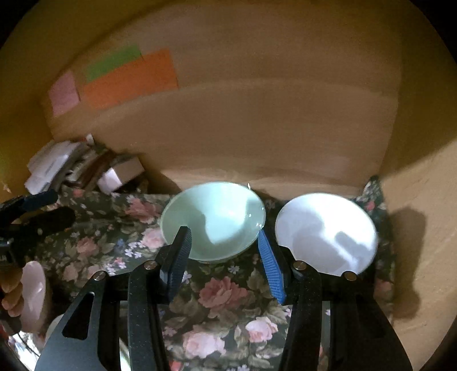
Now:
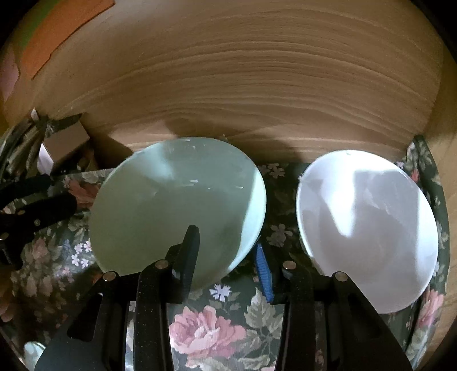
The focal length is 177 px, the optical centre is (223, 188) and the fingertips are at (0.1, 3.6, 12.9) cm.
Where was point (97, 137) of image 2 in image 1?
[151, 171]
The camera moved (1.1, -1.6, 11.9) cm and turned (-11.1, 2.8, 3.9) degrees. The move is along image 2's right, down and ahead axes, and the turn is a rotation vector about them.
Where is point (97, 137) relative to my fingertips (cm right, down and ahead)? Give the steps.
Same point in image 1: (151, 171)
Lens distortion: too large to triangulate
Depth ~ 18.9 cm
Right of the camera ~ -17.2 cm
Down from the camera ~ -7.0 cm
Offset = (right, down, depth) - fingertips = (-17.2, -7.0, 18.9) - (0.1, 3.6, 12.9) = (-17.3, -10.6, 6.0) cm
Between the fingers? no
